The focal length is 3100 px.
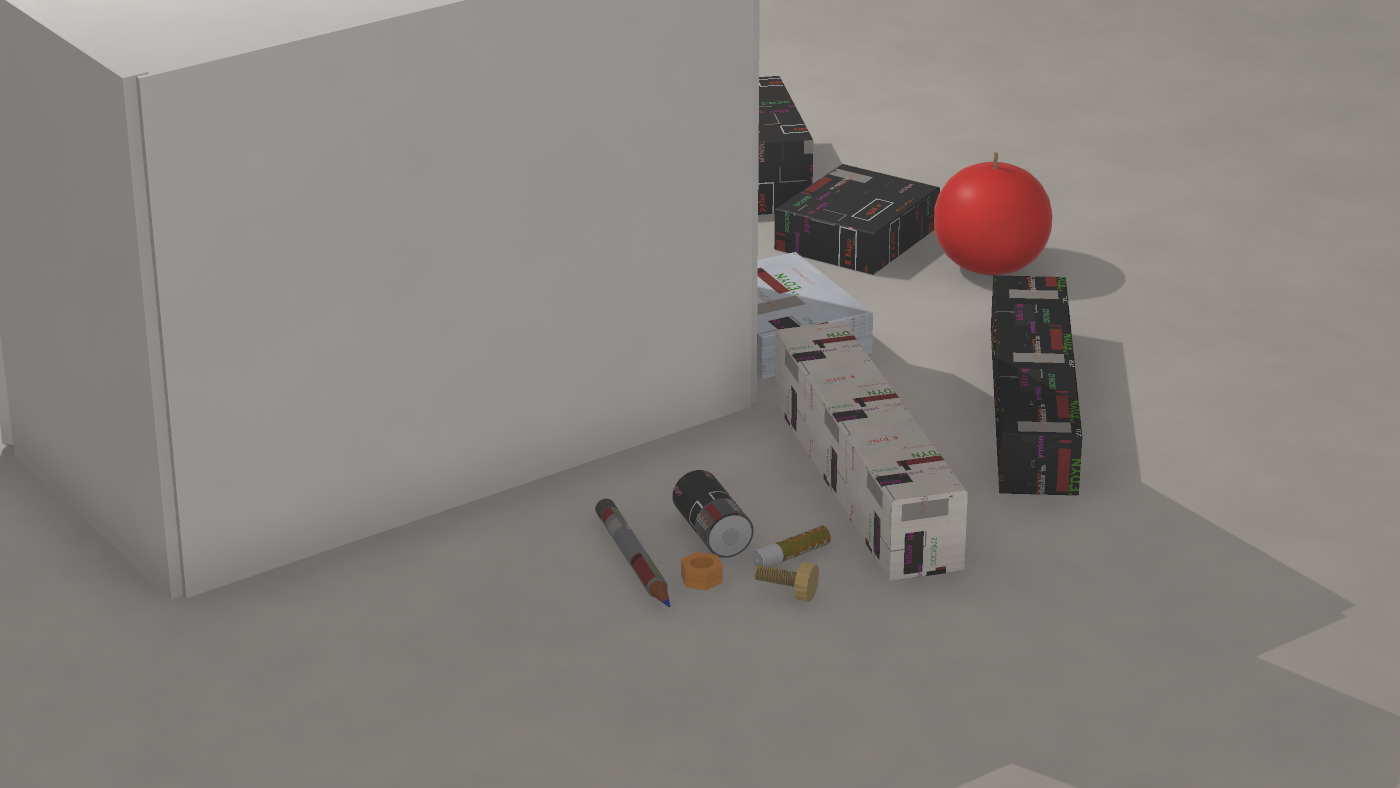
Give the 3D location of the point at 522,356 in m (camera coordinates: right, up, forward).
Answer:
(-0.094, 0.020, 1.635)

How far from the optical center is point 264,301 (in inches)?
59.99

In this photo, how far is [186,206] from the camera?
147.6cm

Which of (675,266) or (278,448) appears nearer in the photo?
(278,448)

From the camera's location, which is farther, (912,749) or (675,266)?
(675,266)

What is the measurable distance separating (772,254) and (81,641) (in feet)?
1.88

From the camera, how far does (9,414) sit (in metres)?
1.69

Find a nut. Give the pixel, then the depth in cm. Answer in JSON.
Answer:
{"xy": [701, 571], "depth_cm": 156.7}

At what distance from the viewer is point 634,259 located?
165.5cm

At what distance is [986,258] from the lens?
1871 mm

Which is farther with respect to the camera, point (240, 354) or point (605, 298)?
point (605, 298)

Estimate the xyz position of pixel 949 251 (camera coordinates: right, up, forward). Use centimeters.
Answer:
(15.2, 8.7, 188.4)

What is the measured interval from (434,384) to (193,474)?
140mm

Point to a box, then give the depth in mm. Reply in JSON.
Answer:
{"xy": [1035, 387], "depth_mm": 1688}

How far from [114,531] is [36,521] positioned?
0.06 metres

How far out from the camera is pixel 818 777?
56.01 inches

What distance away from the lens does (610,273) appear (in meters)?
1.65

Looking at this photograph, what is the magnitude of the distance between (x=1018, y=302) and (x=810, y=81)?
44.9 centimetres

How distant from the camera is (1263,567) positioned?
1.59 metres
